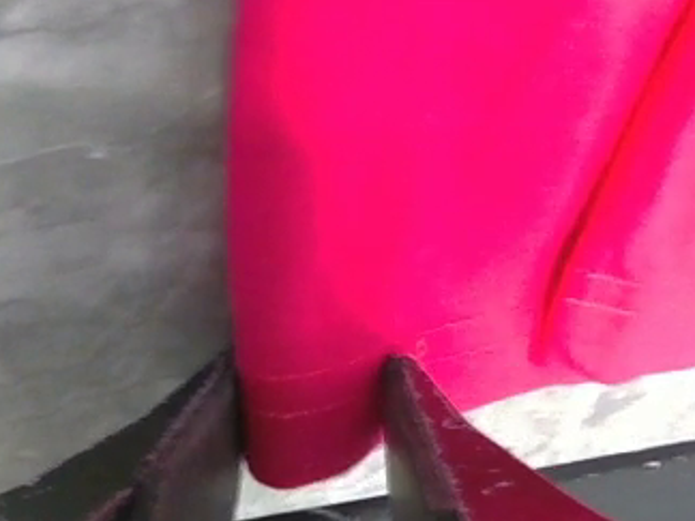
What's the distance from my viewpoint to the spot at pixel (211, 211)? The depth is 13.2cm.
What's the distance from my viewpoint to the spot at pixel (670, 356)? The depth is 20.1cm.
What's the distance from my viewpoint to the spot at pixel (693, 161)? The depth is 16.2cm.
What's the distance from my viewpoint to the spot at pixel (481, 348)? The depth is 16.9cm.
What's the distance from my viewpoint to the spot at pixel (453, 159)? The depth is 14.1cm.
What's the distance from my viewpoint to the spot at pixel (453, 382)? The depth is 17.0cm.
